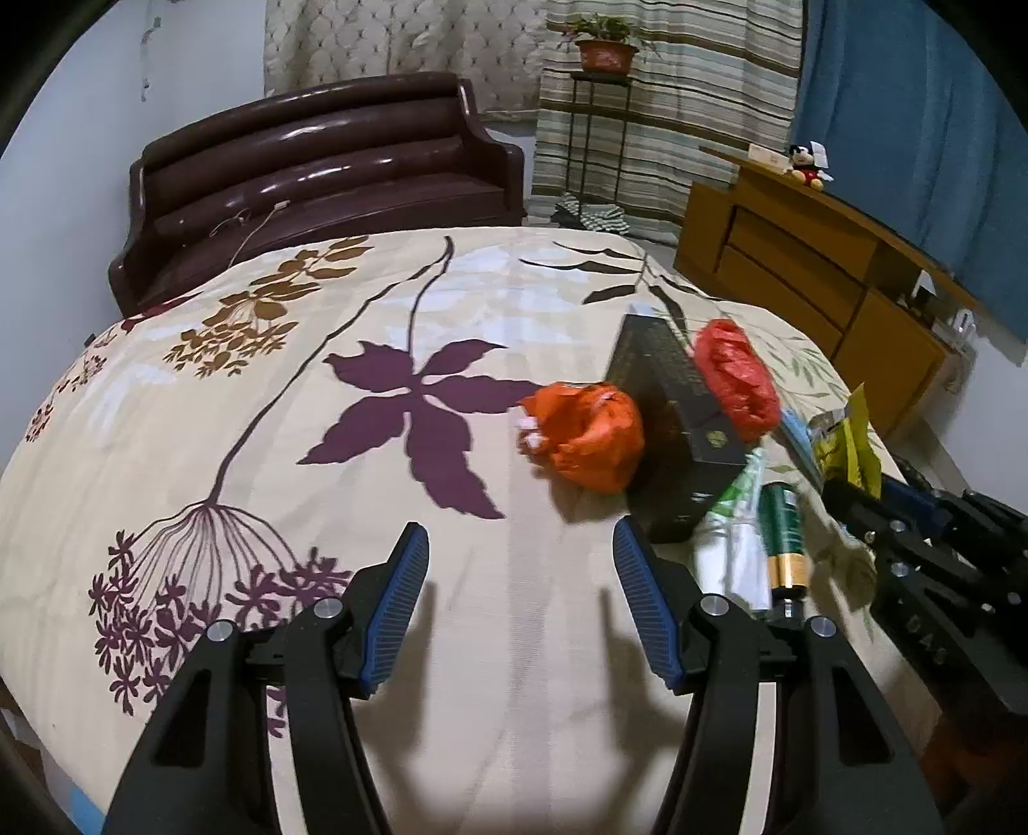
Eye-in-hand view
How wide do my fingers need to spread to hold the orange plastic bag located at (x=586, y=430)?
=> Roughly 39 mm
Give the depth of the black box relative to the camera.
=> Roughly 117 mm
How far back from the lens is the orange plastic bag located at (x=586, y=430)?
=> Roughly 147 mm
